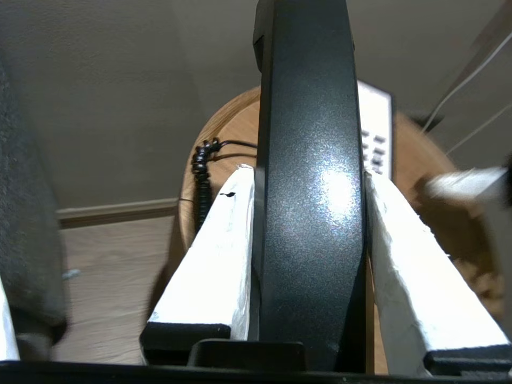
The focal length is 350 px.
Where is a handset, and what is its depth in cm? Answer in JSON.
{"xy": [306, 224], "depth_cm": 10.9}
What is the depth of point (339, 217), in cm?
11.1
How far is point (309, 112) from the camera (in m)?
0.124
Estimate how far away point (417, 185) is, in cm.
47.3
